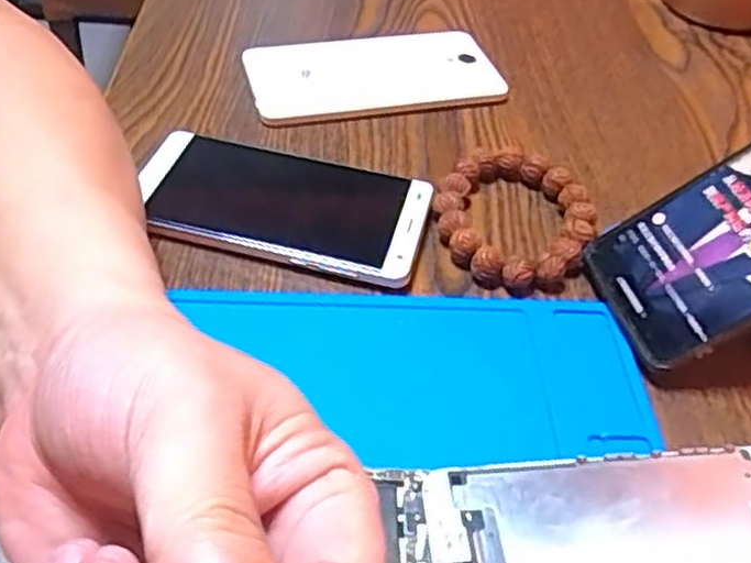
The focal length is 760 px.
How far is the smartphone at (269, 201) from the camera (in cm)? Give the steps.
Opposite edges: (138, 180), (421, 239)
Actual size parallel to the image plane ~ 14.1 cm
Size in the image = sqrt((421 - 138)**2 + (239 - 180)**2) = 289 px
Distance = focal length * actual size / size in the image = 760 * 14.1 / 289 = 37.1 cm
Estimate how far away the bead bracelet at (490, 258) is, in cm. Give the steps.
Opposite edges: (431, 216), (596, 216)
Actual size parallel to the image plane ~ 8.2 cm
Size in the image = 596 - 431 = 165 px
Distance = focal length * actual size / size in the image = 760 * 8.2 / 165 = 37.8 cm
